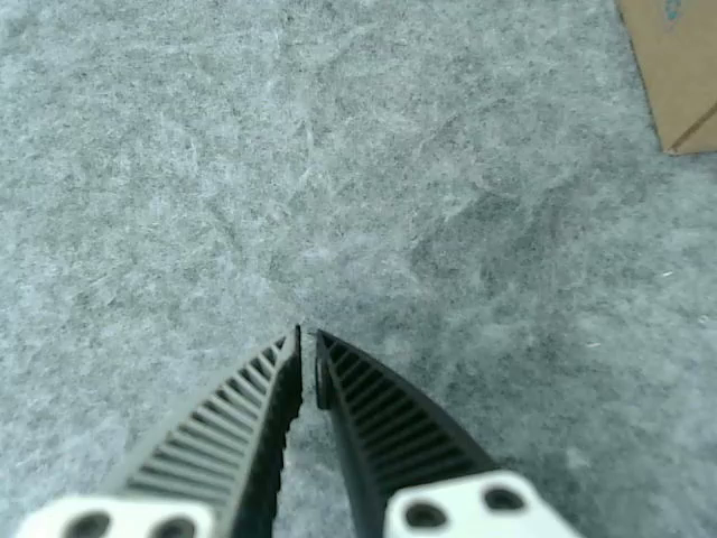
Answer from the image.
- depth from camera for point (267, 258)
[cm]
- Roughly 16.1 cm.
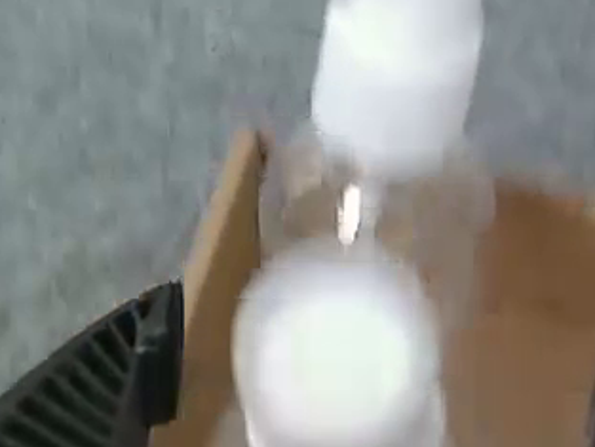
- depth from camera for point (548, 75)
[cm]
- Roughly 38.4 cm.
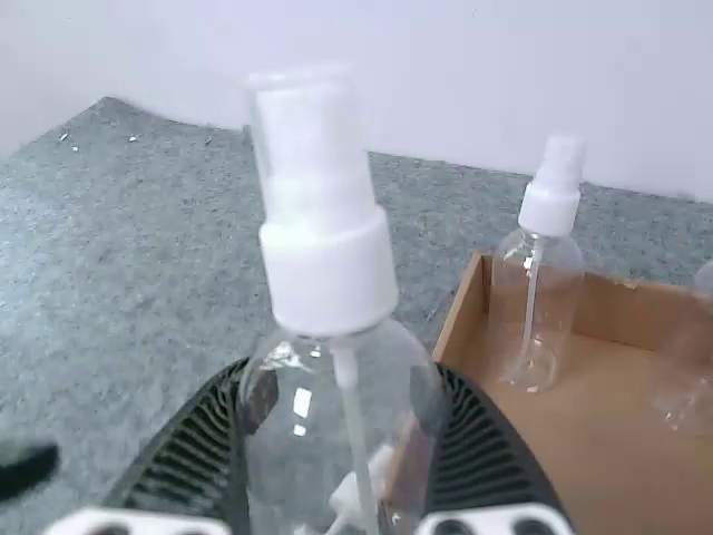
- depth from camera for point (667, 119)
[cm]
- Roughly 36.2 cm.
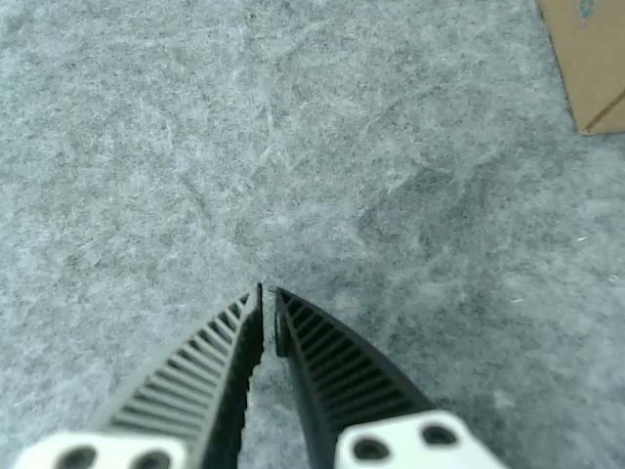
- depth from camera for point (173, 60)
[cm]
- Roughly 18.4 cm.
